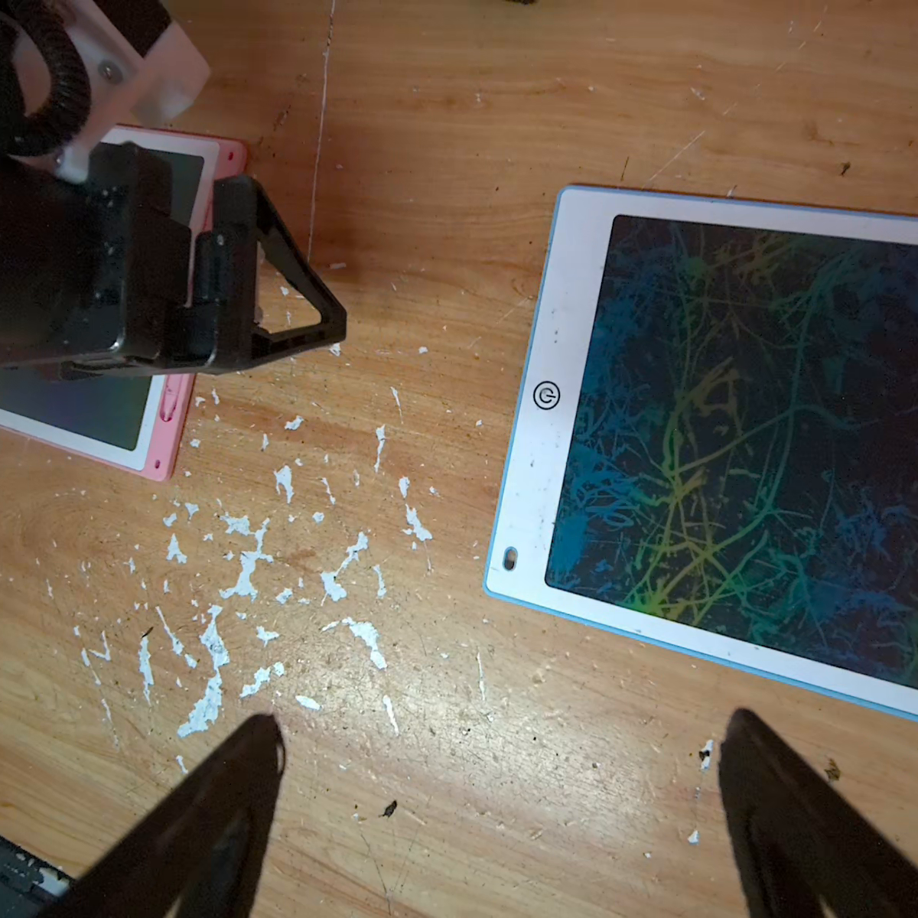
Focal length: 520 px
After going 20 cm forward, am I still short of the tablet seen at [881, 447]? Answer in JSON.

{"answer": false}

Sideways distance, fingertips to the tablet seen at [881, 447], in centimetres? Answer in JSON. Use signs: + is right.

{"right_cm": 15.5}

